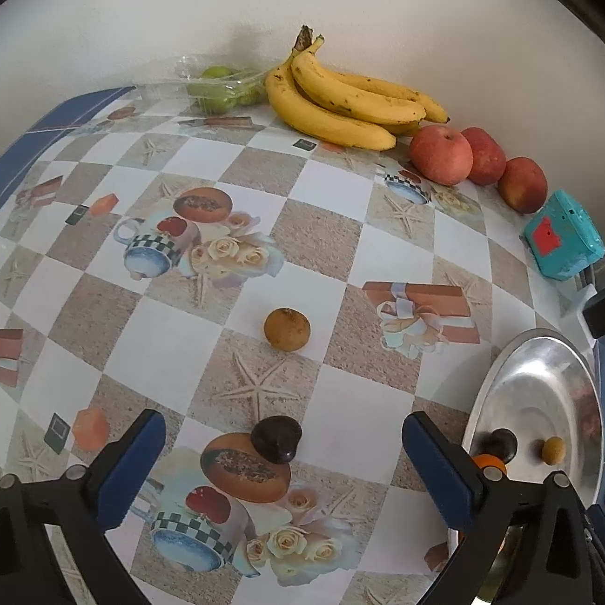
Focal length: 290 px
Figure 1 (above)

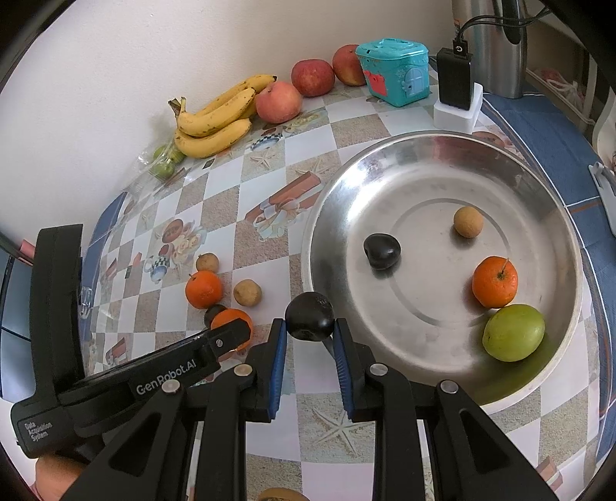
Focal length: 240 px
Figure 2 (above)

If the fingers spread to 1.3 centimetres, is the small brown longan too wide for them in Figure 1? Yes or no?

Yes.

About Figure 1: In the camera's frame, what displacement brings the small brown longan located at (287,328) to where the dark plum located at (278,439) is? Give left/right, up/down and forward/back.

0.5 centimetres left, 5.8 centimetres down and 1.9 centimetres back.

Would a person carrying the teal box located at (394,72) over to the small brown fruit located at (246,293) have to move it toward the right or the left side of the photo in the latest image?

Left.

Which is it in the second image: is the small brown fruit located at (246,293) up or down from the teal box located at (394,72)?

Down.

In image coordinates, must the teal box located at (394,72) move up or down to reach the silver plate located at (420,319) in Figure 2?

Down.

